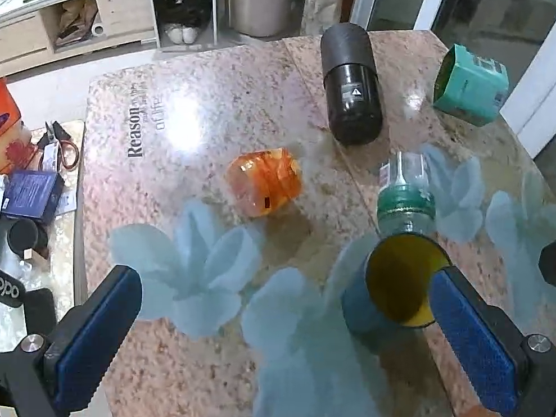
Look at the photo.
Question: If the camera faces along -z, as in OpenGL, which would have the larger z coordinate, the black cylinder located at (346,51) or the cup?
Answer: the cup

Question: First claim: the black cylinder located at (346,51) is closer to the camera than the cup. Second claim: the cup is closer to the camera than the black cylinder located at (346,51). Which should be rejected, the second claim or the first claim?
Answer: the first claim

